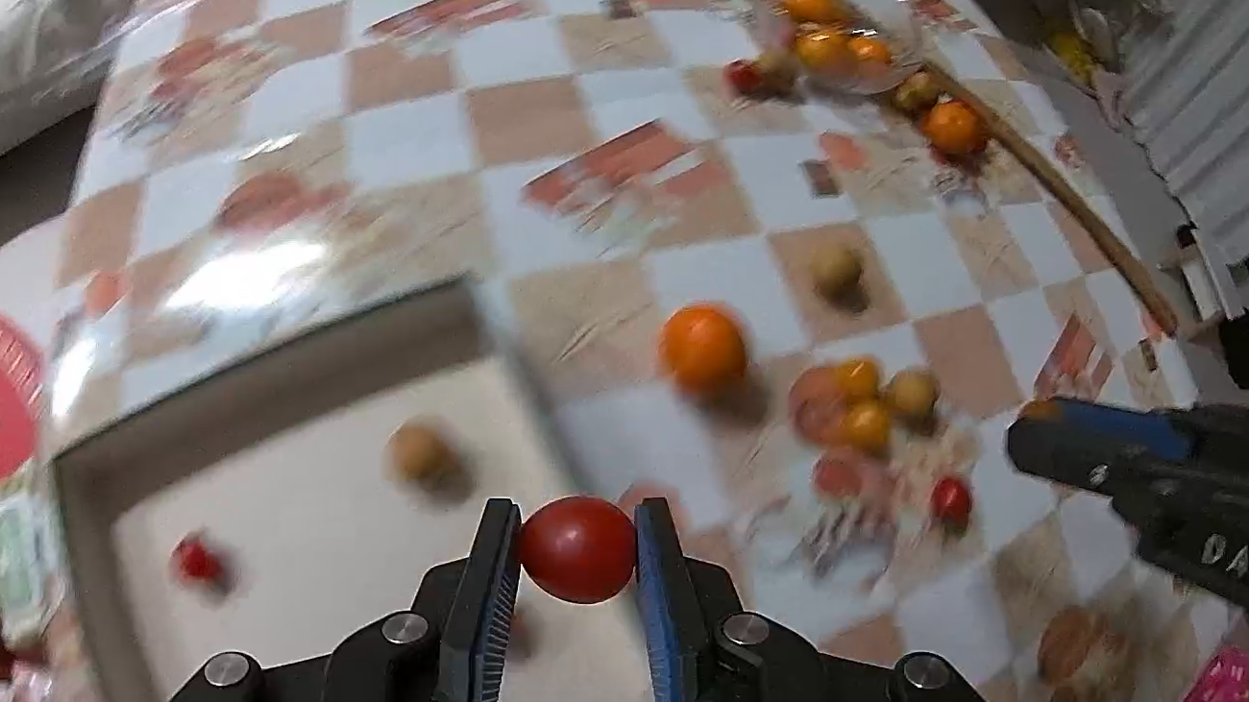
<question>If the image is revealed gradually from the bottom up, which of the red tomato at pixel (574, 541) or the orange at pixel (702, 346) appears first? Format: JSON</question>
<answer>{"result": "the red tomato"}</answer>
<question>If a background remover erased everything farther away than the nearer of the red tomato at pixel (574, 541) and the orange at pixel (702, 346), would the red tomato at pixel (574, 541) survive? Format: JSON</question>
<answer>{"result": "yes"}</answer>
